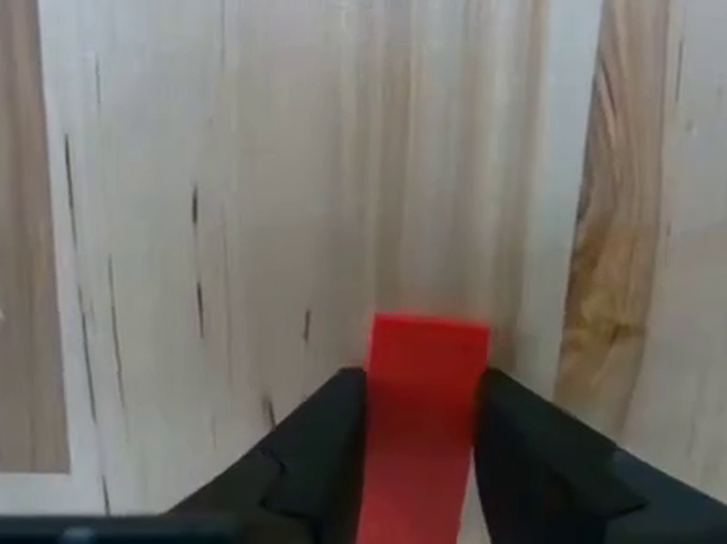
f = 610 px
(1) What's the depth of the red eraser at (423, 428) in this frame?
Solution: 9.3 centimeters.
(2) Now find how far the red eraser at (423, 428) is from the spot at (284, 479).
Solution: Straight line: 3.4 centimeters.
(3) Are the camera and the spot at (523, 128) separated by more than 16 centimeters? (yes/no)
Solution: No
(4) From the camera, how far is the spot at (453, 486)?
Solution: Maybe 9.5 centimeters.
